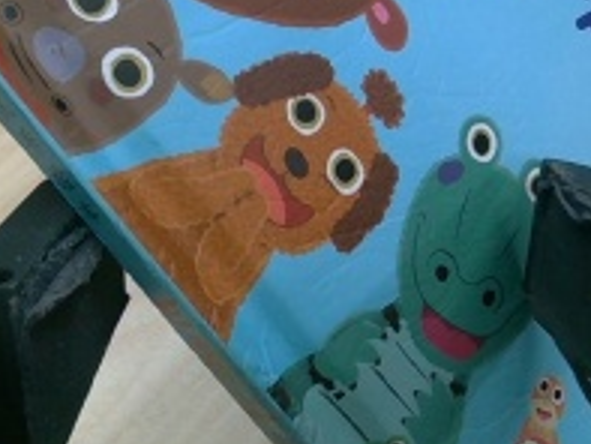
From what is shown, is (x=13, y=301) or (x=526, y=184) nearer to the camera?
(x=13, y=301)

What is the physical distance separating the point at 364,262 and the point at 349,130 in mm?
17

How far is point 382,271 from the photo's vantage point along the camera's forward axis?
0.286 feet

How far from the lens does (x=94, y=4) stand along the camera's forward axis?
0.232 feet

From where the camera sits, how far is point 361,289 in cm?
8.6

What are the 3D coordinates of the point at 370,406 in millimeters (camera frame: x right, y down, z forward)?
(10, 24, 87)

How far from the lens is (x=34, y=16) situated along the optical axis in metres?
0.068

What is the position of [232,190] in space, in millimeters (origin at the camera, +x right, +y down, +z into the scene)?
(-8, -4, 78)

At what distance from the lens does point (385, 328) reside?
88 millimetres

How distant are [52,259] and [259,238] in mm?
24

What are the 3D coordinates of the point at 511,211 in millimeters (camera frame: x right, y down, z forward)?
(32, -2, 97)

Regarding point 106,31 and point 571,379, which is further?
point 571,379

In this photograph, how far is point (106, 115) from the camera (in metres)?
0.071

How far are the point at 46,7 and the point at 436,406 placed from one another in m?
0.071

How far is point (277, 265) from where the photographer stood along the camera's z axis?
80 millimetres

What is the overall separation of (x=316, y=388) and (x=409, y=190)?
0.094 feet

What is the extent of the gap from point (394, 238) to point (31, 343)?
47 mm

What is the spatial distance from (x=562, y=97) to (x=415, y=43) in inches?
1.14

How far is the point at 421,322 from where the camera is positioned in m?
0.090

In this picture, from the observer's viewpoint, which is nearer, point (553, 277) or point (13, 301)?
point (13, 301)

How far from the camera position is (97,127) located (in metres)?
0.071
